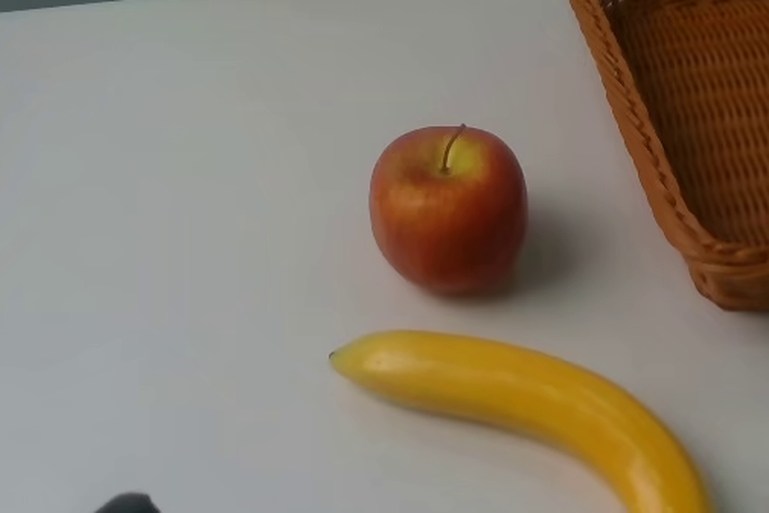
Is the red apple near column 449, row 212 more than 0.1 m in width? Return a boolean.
False
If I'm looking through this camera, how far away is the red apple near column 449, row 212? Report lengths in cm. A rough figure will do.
The camera is 43 cm from the red apple near column 449, row 212.
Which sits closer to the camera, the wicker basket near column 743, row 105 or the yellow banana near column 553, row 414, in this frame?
It looks like the yellow banana is nearer.
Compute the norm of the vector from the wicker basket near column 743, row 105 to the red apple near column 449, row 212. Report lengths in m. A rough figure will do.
roughly 0.22 m
